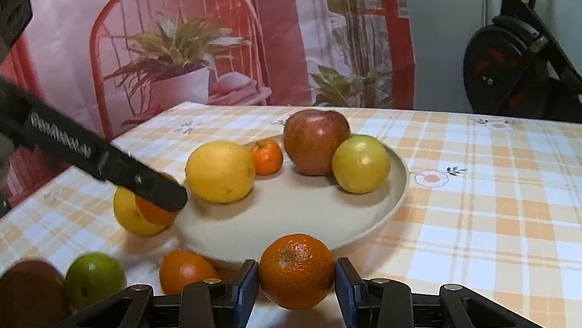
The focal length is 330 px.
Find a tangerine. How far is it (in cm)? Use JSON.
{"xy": [297, 271], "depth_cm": 13.0}
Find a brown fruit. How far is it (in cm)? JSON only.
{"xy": [30, 298], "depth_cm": 15.2}
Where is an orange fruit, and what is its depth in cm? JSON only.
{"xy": [185, 269], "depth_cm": 18.6}
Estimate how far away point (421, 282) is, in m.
0.186
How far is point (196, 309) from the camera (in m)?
0.080
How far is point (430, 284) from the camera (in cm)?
18.3
